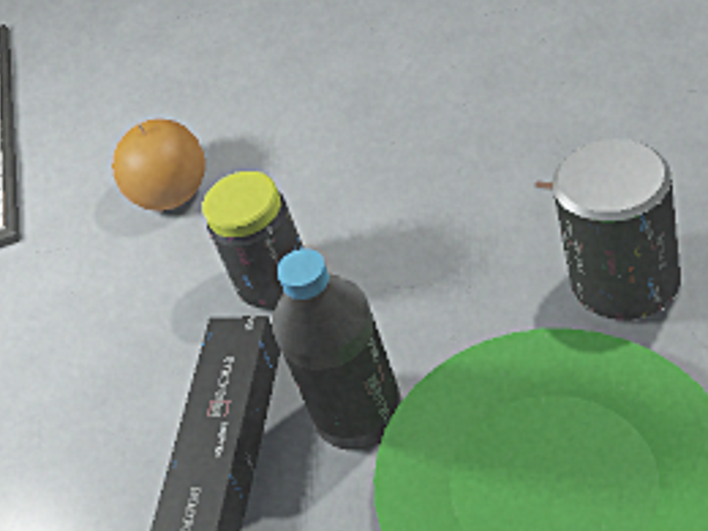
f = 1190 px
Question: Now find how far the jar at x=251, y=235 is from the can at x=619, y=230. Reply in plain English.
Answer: Straight-line distance, the can at x=619, y=230 to the jar at x=251, y=235: 26.0 centimeters.

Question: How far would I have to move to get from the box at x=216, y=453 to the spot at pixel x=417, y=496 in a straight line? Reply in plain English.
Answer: Measured point to point, the box at x=216, y=453 and the spot at pixel x=417, y=496 are 13.6 centimeters apart.

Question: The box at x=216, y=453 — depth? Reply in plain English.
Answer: The camera sees the box at x=216, y=453 at a depth of 81.2 centimeters.

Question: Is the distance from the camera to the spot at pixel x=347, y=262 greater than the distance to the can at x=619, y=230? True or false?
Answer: true

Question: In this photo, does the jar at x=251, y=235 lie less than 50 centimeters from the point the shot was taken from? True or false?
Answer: false

